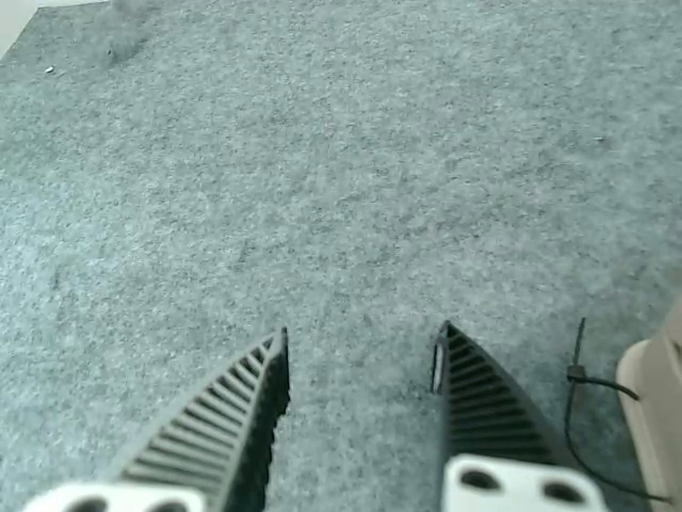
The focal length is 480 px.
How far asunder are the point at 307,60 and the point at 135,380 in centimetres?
22.4

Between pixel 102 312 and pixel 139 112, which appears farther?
pixel 139 112

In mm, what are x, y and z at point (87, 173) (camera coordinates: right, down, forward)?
(-159, -52, 306)

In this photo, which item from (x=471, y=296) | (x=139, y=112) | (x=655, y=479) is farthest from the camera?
(x=139, y=112)

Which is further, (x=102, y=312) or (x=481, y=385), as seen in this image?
(x=102, y=312)

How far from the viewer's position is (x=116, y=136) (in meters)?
0.321

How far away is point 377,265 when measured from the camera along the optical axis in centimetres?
22.3

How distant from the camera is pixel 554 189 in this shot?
22.6cm

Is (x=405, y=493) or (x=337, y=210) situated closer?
(x=405, y=493)

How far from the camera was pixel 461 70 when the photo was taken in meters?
0.283

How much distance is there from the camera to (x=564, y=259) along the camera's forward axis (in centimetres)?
20.6

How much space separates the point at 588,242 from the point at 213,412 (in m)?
0.177

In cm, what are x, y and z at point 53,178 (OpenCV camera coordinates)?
(-18.3, -4.9, 31.1)

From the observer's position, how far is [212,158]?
0.289 metres

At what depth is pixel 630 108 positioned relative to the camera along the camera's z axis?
24.2cm

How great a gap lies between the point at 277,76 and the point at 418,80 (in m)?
0.094

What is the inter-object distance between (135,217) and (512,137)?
210 mm

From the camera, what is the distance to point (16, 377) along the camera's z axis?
23.4cm

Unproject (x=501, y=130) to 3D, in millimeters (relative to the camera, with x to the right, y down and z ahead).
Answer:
(85, -65, 252)

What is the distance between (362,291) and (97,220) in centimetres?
16.8

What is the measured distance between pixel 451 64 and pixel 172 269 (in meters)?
0.199

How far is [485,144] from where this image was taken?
24.9cm

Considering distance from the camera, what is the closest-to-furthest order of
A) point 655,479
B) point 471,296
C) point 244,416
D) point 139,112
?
1. point 244,416
2. point 655,479
3. point 471,296
4. point 139,112
